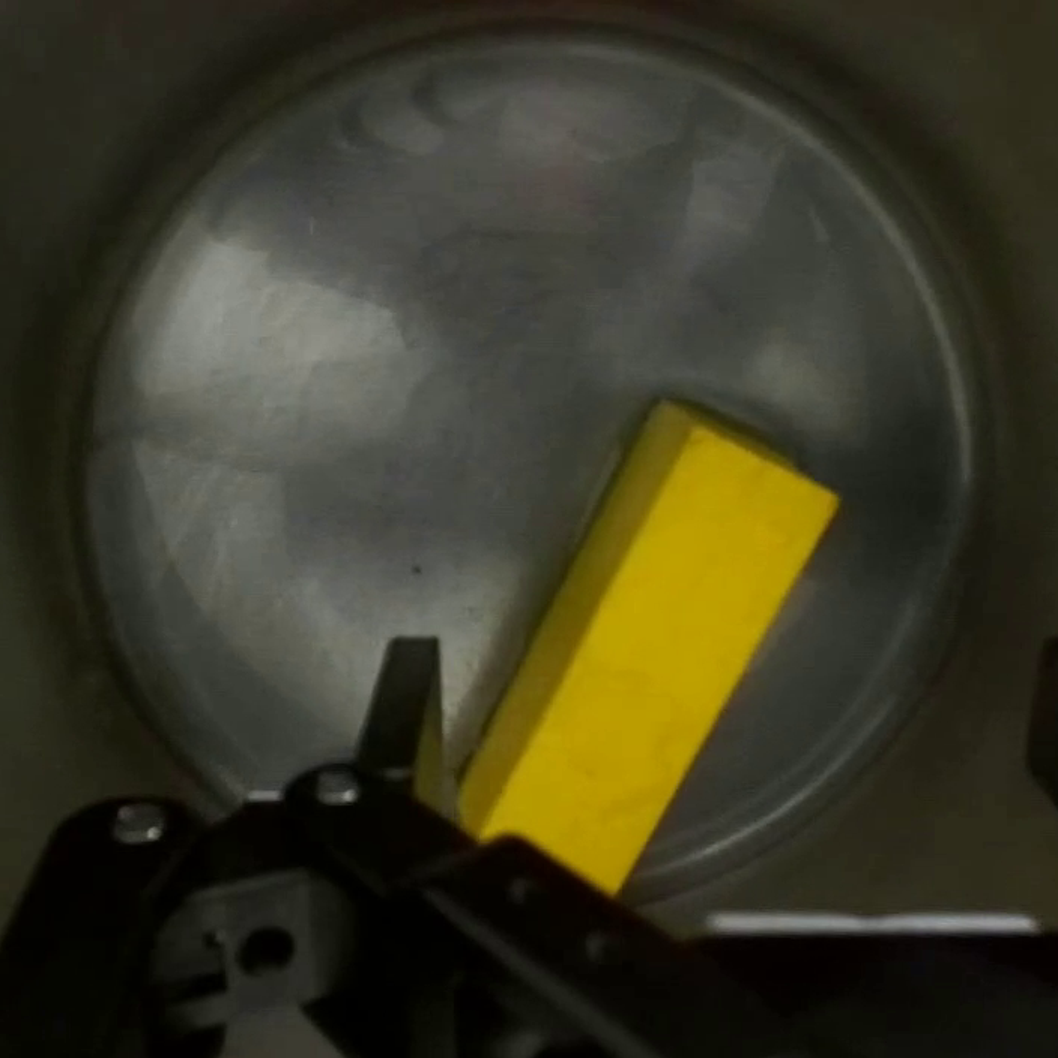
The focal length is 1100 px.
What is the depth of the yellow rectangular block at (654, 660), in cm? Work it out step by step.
Physical span ~ 3.4 cm
Opposite edges: (550, 603), (728, 701)
Apparent span = sqrt((728 - 550)**2 + (701 - 603)**2) = 203 px
Distance = focal length * physical span / apparent span = 1100 * 3.4 / 203 = 18.4 cm
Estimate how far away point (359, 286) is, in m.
0.18
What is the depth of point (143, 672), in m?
0.19
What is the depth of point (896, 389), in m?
0.19
